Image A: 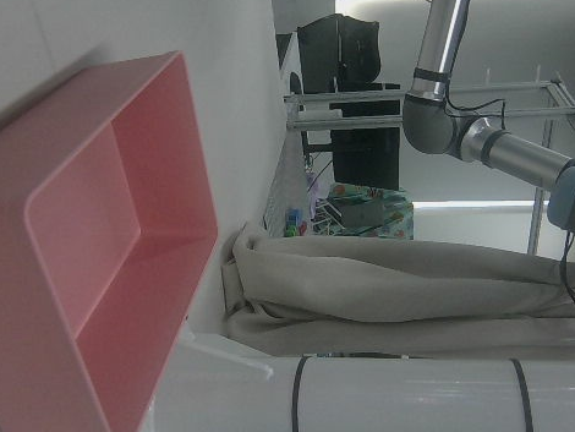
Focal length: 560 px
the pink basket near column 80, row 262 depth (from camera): 52 cm.
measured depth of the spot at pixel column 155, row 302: 54 cm.
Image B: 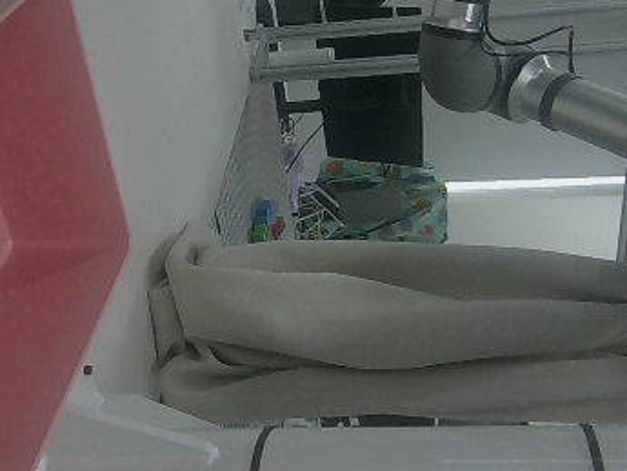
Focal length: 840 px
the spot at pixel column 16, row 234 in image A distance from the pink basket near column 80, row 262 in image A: 23 cm.
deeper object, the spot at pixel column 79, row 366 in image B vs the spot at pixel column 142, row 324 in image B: The spot at pixel column 142, row 324 in image B.
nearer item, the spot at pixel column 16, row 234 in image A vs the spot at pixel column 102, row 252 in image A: The spot at pixel column 16, row 234 in image A.
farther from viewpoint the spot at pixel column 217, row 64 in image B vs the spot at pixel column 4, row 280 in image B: The spot at pixel column 217, row 64 in image B.
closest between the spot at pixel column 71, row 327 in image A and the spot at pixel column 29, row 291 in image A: The spot at pixel column 29, row 291 in image A.
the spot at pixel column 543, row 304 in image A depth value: 90 cm.
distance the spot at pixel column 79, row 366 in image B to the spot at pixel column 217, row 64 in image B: 90 cm.
